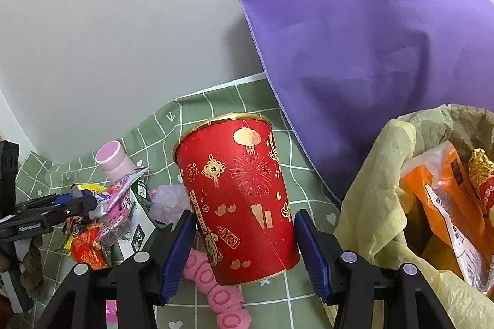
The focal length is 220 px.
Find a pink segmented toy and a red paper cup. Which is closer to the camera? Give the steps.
Pink segmented toy: pixel (223, 304), depth: about 15.8 cm
Red paper cup: pixel (240, 198), depth: about 9.4 cm
Comparison: 9.4 < 15.8
Answer: red paper cup
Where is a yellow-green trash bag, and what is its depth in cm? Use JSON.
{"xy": [379, 205], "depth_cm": 10.8}
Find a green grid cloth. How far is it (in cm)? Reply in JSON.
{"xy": [279, 322], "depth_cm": 14.6}
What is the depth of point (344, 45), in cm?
19.3
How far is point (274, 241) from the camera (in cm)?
9.4
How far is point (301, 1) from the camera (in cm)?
17.9
